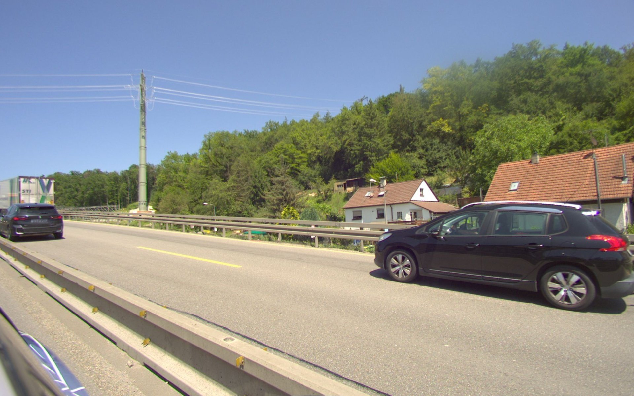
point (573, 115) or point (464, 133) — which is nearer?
point (573, 115)

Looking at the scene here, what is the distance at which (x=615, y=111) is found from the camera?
44.1 meters

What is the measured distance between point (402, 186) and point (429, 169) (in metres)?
22.9

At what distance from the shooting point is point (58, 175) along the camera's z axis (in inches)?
1182

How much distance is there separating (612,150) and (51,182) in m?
48.2

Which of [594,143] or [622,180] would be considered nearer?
[622,180]

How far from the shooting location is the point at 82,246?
12145mm

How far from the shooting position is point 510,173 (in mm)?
32458

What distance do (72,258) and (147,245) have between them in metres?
3.07

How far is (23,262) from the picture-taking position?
286 inches

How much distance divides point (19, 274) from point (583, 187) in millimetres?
33756

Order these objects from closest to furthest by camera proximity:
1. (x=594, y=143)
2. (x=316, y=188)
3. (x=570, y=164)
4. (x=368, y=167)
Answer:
(x=570, y=164) → (x=594, y=143) → (x=368, y=167) → (x=316, y=188)

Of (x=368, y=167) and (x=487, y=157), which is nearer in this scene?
(x=487, y=157)

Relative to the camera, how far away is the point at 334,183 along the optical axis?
71126 mm

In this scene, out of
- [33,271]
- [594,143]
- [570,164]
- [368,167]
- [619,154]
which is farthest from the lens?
[368,167]

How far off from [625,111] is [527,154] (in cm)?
1259

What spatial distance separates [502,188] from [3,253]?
35.3 m

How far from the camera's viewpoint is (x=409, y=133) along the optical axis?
68.6 metres

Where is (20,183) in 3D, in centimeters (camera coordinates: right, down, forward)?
(-2519, -114, 2846)

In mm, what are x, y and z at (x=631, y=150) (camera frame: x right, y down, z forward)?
(25042, -3509, 25817)

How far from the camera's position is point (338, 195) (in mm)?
70622

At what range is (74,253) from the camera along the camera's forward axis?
33.7 ft

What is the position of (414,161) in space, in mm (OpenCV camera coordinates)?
(17064, -5789, 54715)
